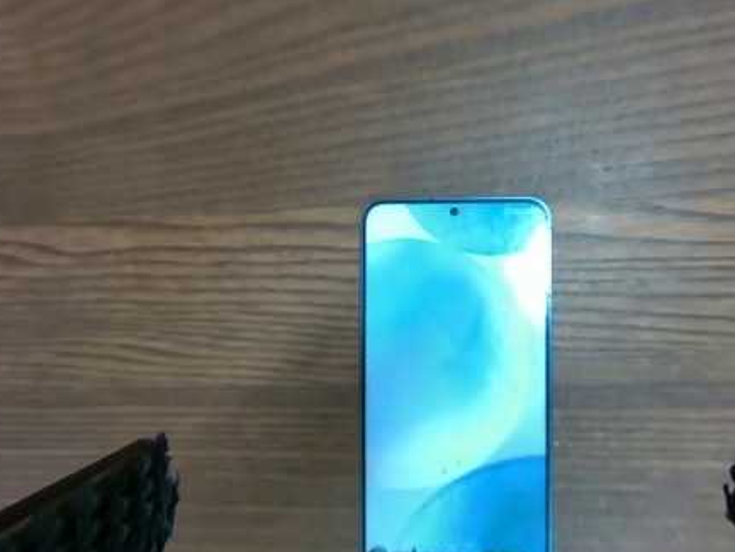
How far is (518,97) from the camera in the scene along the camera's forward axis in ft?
0.723

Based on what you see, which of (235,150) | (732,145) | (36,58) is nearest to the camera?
(732,145)

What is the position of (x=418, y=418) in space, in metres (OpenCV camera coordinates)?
(0.021, 0.056, 0.217)

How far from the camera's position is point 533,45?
22.0 centimetres

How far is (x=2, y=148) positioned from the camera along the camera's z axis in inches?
10.50

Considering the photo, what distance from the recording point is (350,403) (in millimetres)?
231

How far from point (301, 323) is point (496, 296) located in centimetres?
8.2

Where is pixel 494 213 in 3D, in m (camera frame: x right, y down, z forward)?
(0.050, -0.025, 0.213)

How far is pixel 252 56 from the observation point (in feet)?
0.801

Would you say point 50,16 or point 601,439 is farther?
point 50,16

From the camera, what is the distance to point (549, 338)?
21.0 centimetres

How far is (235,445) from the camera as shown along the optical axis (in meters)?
0.241

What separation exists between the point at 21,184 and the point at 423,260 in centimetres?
18.4

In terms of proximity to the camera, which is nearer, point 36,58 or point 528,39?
point 528,39

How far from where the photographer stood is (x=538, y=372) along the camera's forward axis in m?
0.208

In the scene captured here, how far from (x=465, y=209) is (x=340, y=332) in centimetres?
7.2

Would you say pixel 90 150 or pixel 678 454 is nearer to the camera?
pixel 678 454

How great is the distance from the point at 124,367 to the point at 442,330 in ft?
0.457

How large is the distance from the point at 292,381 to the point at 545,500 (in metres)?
0.112

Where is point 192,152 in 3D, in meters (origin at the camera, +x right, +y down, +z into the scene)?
(-0.074, -0.053, 0.248)

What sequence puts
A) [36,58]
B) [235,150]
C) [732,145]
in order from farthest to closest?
[36,58] > [235,150] > [732,145]

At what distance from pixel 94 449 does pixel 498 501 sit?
0.572ft

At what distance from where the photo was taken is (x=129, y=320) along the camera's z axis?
0.252m
